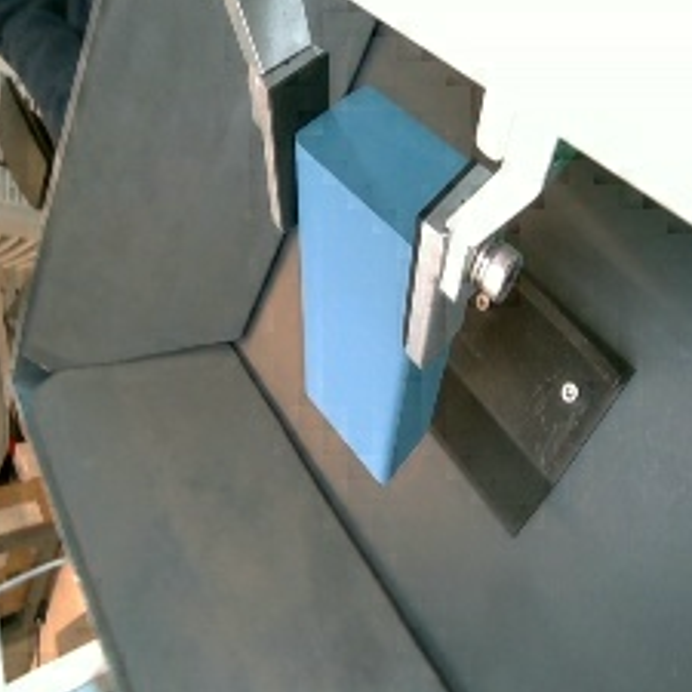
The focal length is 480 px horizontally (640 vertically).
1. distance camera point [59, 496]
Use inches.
Looks like 17.8 in.
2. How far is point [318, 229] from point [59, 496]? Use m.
~0.426 m
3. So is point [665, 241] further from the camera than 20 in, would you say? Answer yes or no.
No
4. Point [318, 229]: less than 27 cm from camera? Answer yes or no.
Yes
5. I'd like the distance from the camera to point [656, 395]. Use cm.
It's about 29.8 cm away.
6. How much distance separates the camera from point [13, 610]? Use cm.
It's roughly 245.8 cm from the lens.
